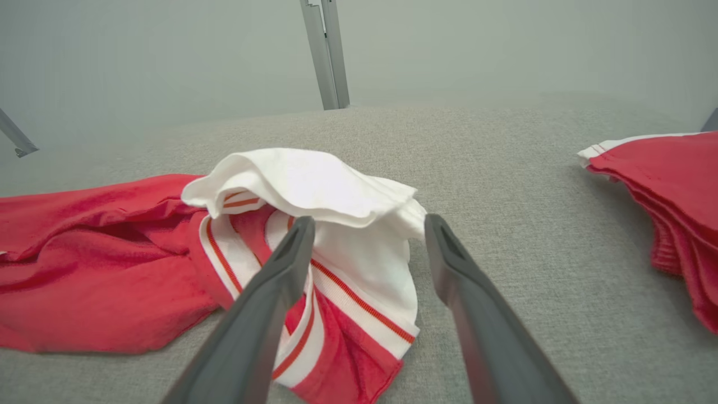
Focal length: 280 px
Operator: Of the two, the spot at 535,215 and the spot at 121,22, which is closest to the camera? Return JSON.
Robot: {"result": "spot at 535,215"}
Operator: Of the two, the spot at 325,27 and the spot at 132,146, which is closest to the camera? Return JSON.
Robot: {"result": "spot at 132,146"}
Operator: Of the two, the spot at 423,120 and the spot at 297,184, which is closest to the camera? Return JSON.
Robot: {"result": "spot at 297,184"}
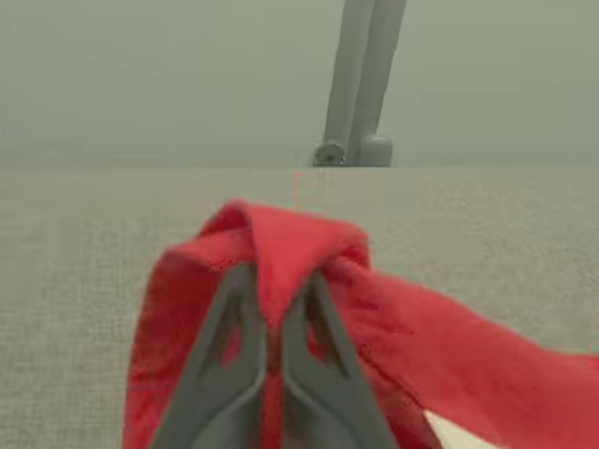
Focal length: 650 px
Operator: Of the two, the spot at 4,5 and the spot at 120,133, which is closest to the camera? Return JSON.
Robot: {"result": "spot at 4,5"}
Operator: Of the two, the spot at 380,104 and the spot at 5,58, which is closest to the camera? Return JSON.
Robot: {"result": "spot at 5,58"}
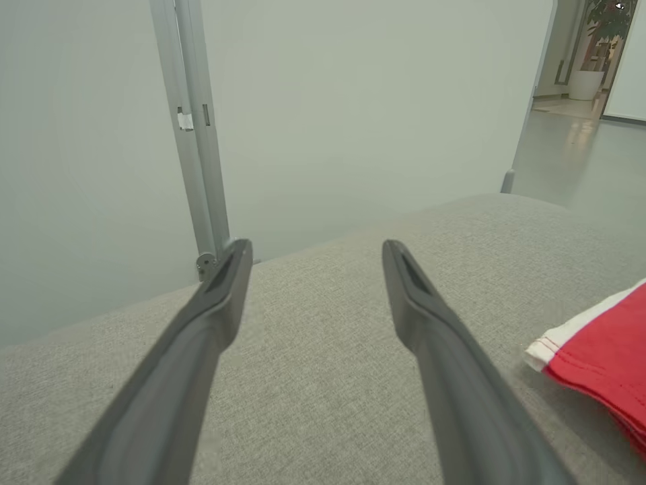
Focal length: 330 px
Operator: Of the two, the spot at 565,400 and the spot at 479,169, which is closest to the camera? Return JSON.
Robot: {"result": "spot at 565,400"}
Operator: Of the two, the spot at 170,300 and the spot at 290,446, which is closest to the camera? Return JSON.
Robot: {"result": "spot at 290,446"}
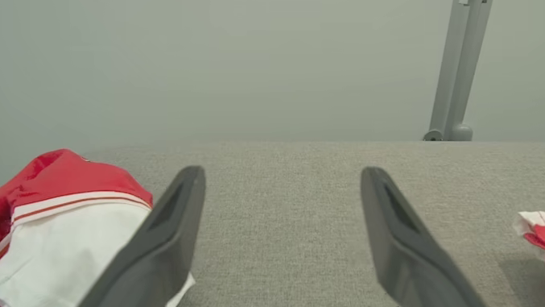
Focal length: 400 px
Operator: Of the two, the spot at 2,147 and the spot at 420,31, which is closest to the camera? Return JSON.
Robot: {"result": "spot at 420,31"}
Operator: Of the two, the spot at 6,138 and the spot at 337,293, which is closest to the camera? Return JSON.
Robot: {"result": "spot at 337,293"}
